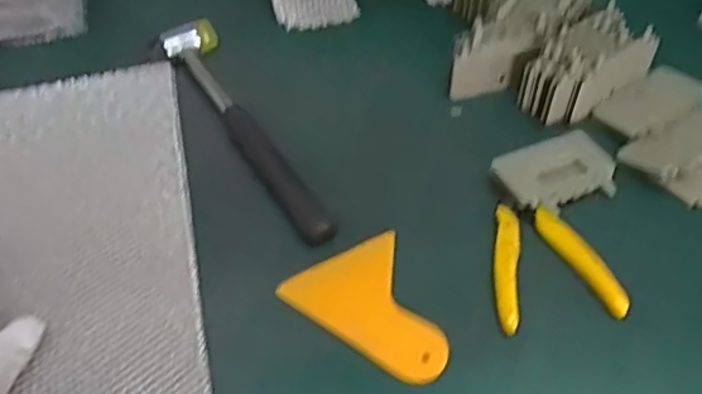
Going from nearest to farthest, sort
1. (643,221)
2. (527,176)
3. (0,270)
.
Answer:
(0,270)
(527,176)
(643,221)

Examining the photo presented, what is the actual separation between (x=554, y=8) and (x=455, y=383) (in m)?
0.311

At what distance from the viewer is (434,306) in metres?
0.452

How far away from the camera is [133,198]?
0.516 meters

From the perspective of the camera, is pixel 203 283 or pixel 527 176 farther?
pixel 527 176

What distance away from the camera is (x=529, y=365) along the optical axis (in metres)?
0.434

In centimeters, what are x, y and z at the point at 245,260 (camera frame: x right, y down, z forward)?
(-6.9, 4.2, 47.0)

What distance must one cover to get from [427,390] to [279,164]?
0.196 meters

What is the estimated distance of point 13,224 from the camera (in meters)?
0.487

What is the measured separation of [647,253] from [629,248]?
14 mm

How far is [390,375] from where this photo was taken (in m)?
0.423

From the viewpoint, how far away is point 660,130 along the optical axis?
534 millimetres

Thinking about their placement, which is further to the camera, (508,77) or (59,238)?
(508,77)

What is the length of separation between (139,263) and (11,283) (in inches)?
3.08

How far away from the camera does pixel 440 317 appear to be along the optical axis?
44.7cm

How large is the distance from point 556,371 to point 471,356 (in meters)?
0.051

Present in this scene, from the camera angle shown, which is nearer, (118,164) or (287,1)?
(118,164)

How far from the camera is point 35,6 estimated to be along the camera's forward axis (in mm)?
585

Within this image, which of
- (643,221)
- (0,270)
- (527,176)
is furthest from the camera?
(643,221)

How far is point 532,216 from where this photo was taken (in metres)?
0.491

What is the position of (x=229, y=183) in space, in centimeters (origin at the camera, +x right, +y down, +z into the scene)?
(-8.8, -1.0, 51.5)

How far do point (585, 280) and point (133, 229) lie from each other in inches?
12.06

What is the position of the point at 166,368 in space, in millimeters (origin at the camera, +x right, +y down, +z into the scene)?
(-109, 101, 420)
